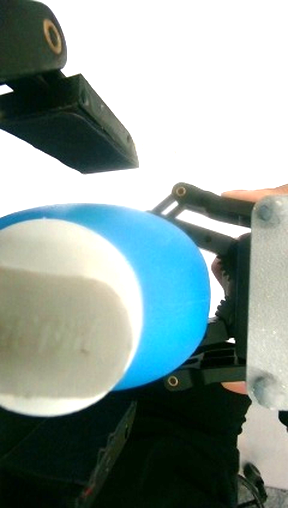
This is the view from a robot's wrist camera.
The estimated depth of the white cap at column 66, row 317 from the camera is 6.4 centimetres.
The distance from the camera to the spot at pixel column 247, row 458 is 97.4 centimetres.
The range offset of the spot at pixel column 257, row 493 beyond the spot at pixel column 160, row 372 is 78.3 centimetres.
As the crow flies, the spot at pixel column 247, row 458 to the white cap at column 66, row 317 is 125.2 centimetres.
